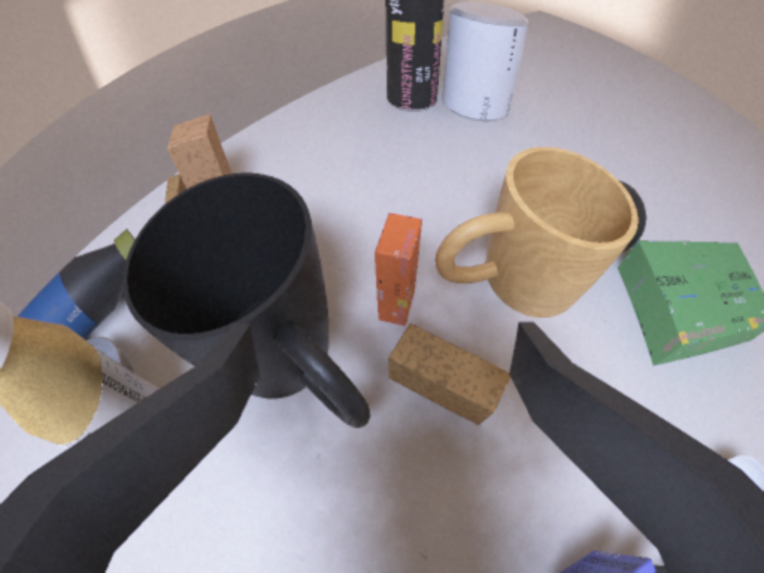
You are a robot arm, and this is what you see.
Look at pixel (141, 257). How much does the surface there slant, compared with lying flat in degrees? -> 89
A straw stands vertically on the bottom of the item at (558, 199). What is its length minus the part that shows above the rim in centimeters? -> 6.9
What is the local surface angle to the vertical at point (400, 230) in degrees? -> 90
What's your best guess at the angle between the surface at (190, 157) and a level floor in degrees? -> 90
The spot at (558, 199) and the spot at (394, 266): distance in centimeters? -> 12.9
